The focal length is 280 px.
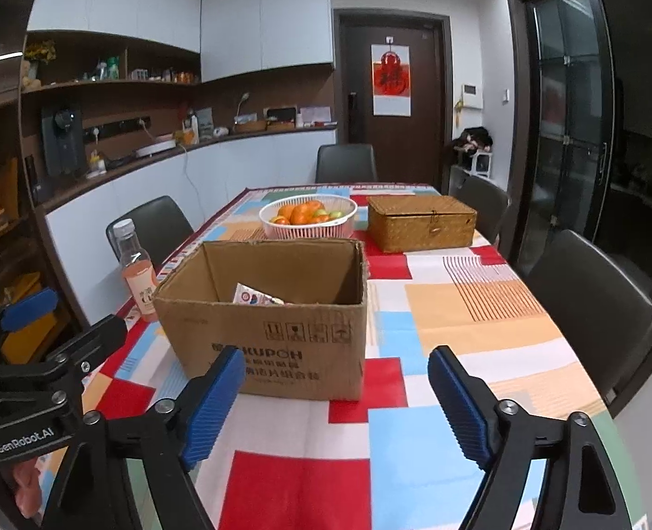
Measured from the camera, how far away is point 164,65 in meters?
1.509

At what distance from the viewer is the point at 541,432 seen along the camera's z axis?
57mm

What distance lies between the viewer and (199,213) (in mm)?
1712

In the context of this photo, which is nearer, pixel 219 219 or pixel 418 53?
pixel 219 219

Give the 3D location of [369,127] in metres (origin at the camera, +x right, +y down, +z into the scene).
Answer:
(0.373, -1.209, 2.259)

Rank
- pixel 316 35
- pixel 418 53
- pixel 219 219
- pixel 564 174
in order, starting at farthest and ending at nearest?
pixel 418 53 → pixel 316 35 → pixel 564 174 → pixel 219 219

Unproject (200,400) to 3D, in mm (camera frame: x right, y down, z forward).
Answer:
(-43, 45, 81)

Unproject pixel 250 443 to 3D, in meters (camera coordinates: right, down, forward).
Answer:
(-0.088, 0.203, 0.269)

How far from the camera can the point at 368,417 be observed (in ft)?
0.968

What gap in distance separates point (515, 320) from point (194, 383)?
0.496m

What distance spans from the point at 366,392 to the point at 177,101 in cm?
254.2

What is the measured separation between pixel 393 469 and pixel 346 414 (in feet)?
0.294

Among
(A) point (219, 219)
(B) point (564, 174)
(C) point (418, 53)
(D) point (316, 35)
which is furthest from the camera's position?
(C) point (418, 53)

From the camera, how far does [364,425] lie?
0.938 feet

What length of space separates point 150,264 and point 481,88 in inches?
101.91

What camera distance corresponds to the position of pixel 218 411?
8.9 cm

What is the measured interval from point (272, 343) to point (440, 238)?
0.512 m

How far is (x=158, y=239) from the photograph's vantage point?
35.97 inches

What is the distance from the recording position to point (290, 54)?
5.242 ft

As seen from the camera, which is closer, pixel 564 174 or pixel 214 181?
pixel 564 174

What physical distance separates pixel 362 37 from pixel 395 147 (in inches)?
42.44

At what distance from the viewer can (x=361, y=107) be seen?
217.5 centimetres
